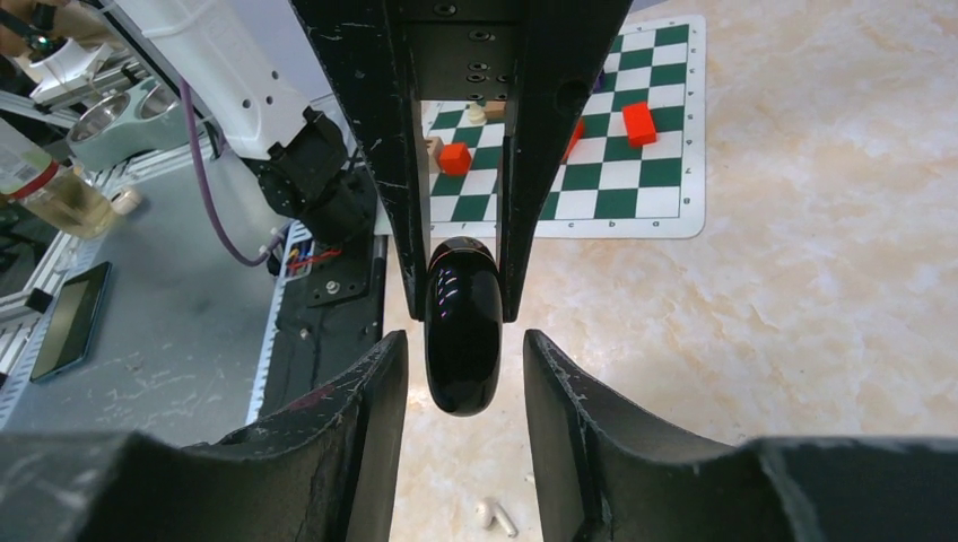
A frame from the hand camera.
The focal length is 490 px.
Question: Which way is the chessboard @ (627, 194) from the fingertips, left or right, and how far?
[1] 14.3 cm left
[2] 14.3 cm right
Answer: 2

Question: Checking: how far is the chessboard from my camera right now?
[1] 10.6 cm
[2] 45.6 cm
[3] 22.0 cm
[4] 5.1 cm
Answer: 2

